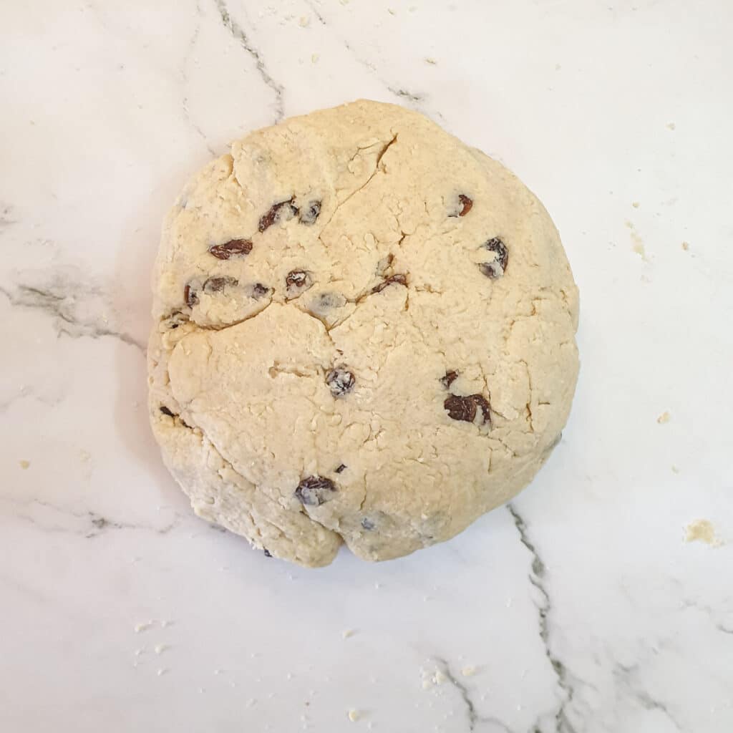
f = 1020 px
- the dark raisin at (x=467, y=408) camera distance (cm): 36.1
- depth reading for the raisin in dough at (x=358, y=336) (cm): 35.9
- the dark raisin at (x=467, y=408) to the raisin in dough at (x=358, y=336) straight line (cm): 4.7
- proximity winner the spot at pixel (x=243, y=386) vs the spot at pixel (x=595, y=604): spot at pixel (x=243, y=386)
